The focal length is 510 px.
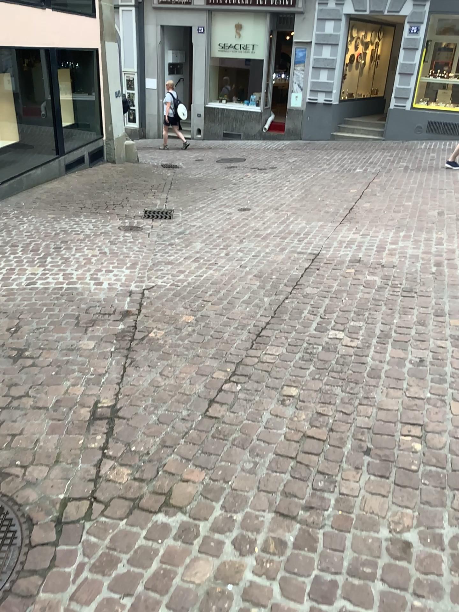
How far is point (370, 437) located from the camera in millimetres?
2312

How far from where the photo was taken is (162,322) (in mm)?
3602

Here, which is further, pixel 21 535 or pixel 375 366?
pixel 375 366

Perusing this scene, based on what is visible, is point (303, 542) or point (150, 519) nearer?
point (303, 542)

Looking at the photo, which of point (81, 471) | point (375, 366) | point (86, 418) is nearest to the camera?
point (81, 471)

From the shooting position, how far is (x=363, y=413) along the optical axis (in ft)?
8.14

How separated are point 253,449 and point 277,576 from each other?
2.14 ft

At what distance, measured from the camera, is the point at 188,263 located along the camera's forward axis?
4.75m

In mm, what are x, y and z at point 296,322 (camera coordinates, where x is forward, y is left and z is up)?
(3502, -468, -161)

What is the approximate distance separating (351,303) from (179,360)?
142 centimetres

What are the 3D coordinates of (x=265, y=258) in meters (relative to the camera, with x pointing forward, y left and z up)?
(4.78, -0.35, 0.39)

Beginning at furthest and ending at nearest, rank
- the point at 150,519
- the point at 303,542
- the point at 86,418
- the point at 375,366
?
the point at 375,366, the point at 86,418, the point at 150,519, the point at 303,542

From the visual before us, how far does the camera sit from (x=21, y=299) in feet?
12.9

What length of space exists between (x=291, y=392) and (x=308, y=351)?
0.48m

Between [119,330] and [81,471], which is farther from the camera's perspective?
[119,330]

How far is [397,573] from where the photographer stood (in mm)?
1679

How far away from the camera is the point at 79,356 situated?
314cm

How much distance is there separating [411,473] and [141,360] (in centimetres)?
166

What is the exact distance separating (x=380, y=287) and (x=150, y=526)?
2760mm

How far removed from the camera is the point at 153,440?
2387 millimetres

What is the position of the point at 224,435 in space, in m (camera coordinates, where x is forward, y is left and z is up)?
(2.39, 0.02, -0.64)

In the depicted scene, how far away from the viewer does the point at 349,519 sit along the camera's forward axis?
1888 mm

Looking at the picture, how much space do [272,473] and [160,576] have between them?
2.07 ft
